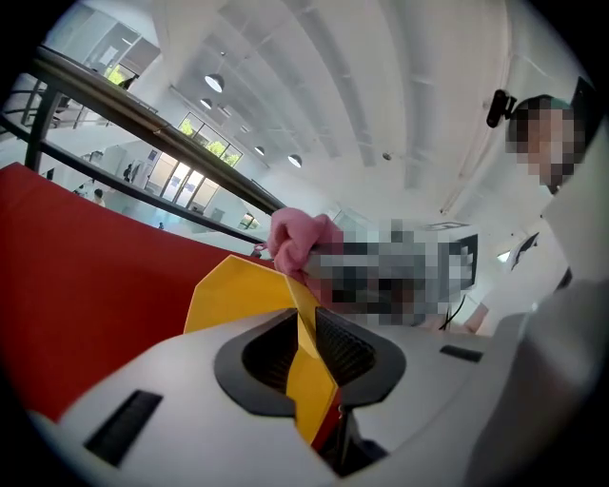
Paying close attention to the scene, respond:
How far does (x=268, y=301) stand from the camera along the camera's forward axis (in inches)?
7.08

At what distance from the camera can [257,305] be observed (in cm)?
17.9
